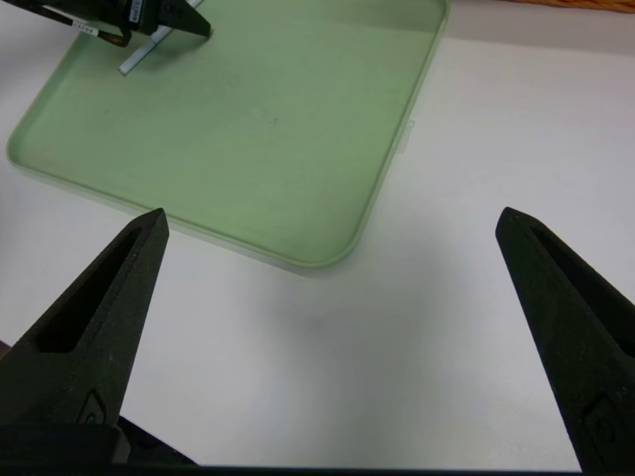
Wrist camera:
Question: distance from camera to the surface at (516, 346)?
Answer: about 25.8cm

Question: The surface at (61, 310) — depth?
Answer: about 7.8cm

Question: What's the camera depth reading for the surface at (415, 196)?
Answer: about 30.8cm

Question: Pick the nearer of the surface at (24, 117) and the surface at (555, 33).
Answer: the surface at (555, 33)

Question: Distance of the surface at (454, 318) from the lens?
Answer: about 27.1cm

